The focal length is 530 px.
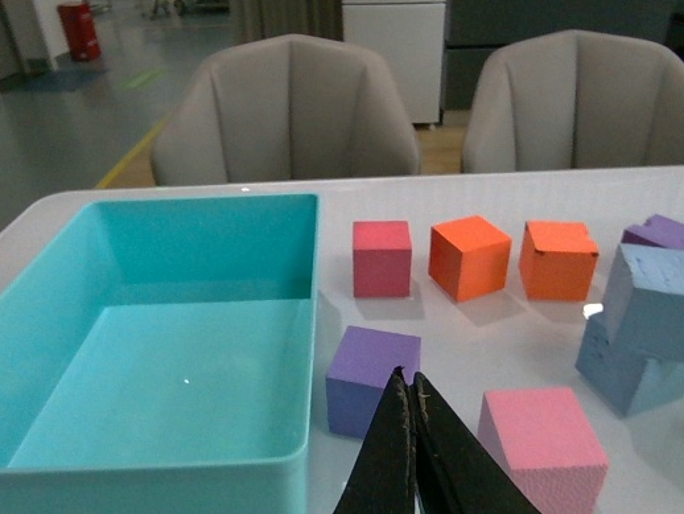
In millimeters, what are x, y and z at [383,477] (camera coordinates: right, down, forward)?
(6, 30, 71)

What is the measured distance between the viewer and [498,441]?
317mm

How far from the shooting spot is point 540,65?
985mm

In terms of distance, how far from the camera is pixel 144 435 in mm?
402

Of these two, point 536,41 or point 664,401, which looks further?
point 536,41

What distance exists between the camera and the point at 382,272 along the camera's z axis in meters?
0.53

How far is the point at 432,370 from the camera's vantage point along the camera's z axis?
455 millimetres

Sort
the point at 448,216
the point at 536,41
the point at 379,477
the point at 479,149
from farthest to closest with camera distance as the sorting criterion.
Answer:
the point at 536,41, the point at 479,149, the point at 448,216, the point at 379,477

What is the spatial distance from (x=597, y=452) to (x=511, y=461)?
52mm

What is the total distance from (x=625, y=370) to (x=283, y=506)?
0.27 m

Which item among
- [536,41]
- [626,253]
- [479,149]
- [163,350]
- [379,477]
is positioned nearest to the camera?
[379,477]

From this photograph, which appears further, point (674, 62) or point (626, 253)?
point (674, 62)

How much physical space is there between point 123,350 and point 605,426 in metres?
0.42

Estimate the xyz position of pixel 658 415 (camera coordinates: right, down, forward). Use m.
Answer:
(0.246, 0.123, 0.404)

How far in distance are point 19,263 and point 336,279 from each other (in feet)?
1.27

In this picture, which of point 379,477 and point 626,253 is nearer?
point 379,477

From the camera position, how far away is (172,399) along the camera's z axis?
0.43 m

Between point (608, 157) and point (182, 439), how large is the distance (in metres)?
0.94

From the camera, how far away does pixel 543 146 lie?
1.01 meters

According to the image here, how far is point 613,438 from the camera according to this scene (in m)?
0.39

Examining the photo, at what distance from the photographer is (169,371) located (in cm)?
46.2

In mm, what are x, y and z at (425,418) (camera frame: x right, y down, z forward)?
(13, 25, 83)

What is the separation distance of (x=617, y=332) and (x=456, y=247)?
17.5cm
